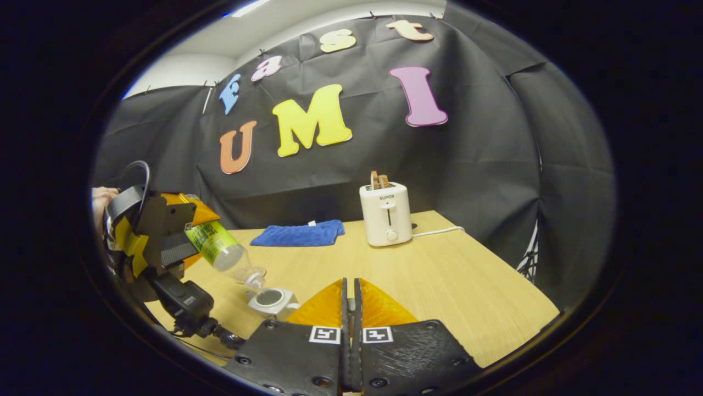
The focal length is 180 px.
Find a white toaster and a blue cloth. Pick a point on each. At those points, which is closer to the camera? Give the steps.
White toaster: at (384, 201), depth ≈ 44.7 cm
Blue cloth: at (294, 235), depth ≈ 64.8 cm
Compare the depths: 44.7 < 64.8
Closer to the camera: white toaster
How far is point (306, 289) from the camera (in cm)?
32.5
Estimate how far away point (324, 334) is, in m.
0.07
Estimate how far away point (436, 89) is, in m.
0.49
